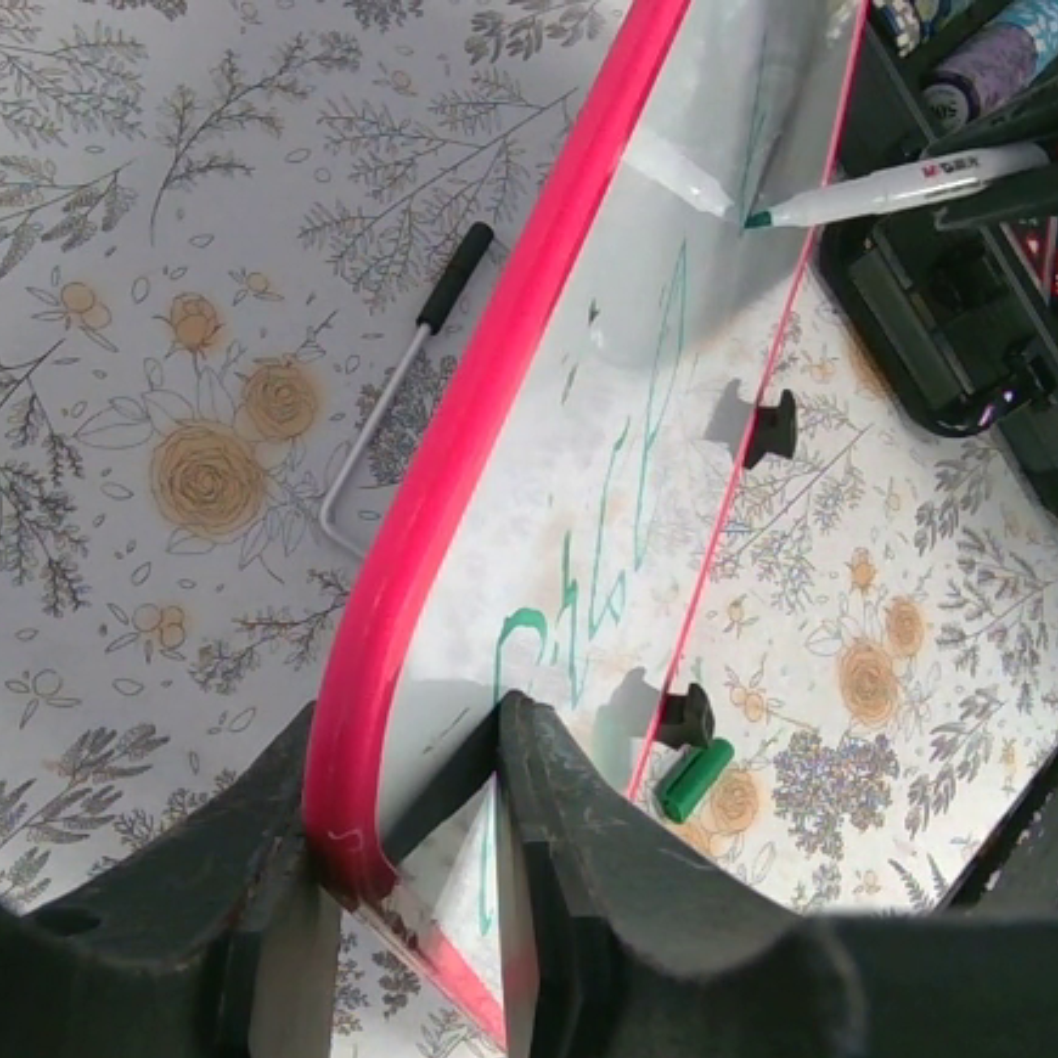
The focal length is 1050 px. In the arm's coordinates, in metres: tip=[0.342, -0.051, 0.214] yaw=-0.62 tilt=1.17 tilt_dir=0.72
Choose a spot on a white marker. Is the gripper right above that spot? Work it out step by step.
White marker: at (918, 183)
Spot straight below the gripper: (131, 789)
Error right in the image: about 0.138 m
Error up in the image: about 0.141 m
Image right, in the arm's axes = (cos(yaw), sin(yaw)) = (cos(-0.62), sin(-0.62)) = (0.814, -0.581)
Image up, in the arm's axes = (-sin(yaw), cos(yaw)) = (0.581, 0.814)
Move = error right * image right + error up * image up = 0.138 * (0.814, -0.581) + 0.141 * (0.581, 0.814) = (0.194, 0.035) m
Target = tip + move = (0.342, -0.051) + (0.194, 0.035) = (0.536, -0.016) m
Distance to move = sqrt(0.194^2 + 0.035^2) = 0.197 m
Lined up (within 0.02 m)? 0.197 >= 0.02, so no
